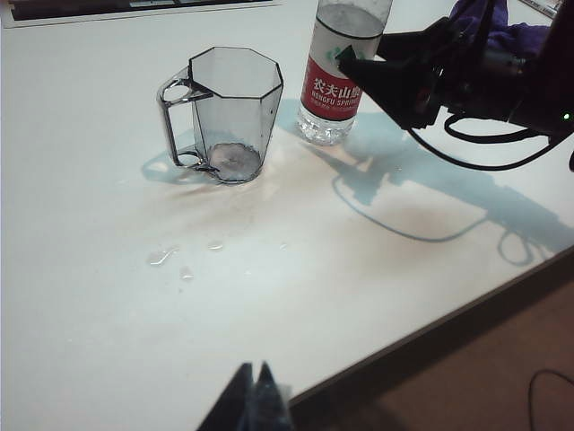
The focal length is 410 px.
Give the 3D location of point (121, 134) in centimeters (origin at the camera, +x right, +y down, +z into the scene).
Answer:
(-18.0, -8.6, 42.6)

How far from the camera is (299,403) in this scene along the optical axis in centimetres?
29.9

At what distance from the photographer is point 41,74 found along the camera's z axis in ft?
1.537

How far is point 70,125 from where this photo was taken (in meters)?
0.422

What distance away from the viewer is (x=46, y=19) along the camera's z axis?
0.541 m

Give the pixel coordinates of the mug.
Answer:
(233, 108)

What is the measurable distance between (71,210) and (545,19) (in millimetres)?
937

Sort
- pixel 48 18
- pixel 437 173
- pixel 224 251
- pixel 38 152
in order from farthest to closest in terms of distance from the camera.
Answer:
pixel 48 18
pixel 437 173
pixel 38 152
pixel 224 251

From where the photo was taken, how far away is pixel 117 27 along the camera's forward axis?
556 mm

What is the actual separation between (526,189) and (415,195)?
0.141 meters

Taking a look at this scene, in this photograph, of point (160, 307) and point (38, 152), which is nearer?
point (160, 307)

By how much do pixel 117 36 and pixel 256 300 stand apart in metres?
0.427

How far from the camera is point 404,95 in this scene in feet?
1.134

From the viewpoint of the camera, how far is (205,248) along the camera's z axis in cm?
35.1

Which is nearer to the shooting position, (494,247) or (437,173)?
(494,247)

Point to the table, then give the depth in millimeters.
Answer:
(269, 296), 331 millimeters

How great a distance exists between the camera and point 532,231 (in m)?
0.426

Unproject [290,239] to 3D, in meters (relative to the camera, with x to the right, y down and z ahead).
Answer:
(-0.004, 0.021, 0.371)

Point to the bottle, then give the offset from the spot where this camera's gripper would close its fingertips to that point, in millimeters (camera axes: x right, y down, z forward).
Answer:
(330, 89), offset (45, -166, 316)

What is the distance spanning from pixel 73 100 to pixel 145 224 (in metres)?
0.196
